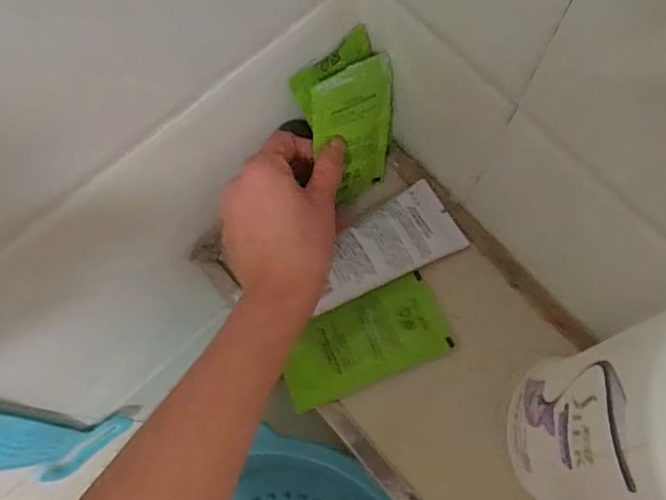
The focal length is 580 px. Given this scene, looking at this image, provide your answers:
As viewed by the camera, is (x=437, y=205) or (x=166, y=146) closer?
(x=166, y=146)

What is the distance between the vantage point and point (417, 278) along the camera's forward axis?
1.375 ft

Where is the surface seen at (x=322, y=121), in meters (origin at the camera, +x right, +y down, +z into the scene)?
(-0.007, -0.081, 0.366)

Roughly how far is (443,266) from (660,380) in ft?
0.727

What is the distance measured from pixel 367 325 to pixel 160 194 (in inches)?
6.53

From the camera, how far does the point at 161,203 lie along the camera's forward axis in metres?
0.363

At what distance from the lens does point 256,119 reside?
0.358 meters

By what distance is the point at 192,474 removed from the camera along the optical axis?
0.250m

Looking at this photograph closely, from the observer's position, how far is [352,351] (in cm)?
40.1

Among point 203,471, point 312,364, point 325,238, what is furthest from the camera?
point 312,364

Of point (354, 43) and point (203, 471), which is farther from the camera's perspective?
point (354, 43)

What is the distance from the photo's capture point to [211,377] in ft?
0.900

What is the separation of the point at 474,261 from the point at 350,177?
0.108m

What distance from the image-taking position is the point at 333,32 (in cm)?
34.8

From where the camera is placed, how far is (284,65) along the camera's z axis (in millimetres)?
337

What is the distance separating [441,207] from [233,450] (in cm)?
23.9

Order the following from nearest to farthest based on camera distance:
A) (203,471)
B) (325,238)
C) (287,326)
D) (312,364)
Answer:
(203,471), (287,326), (325,238), (312,364)

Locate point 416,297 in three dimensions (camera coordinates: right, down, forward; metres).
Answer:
(0.060, 0.034, 0.414)

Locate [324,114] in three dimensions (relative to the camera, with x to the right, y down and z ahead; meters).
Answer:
(-0.005, -0.085, 0.363)

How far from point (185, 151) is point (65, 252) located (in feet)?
0.288

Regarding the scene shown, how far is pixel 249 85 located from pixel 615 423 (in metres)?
0.246

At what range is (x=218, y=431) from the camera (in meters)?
0.265
